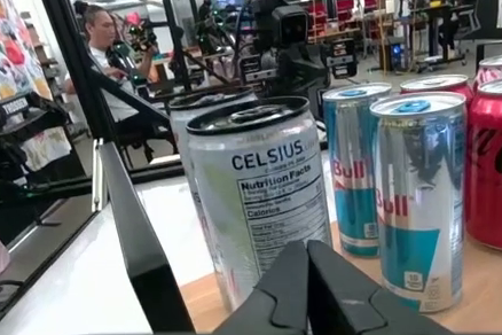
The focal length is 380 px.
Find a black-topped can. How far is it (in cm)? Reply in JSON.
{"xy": [255, 145], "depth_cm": 13.9}
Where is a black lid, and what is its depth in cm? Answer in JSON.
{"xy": [188, 103], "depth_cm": 22.7}
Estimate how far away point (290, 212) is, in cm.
15.2
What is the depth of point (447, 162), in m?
0.206
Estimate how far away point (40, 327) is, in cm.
37.6
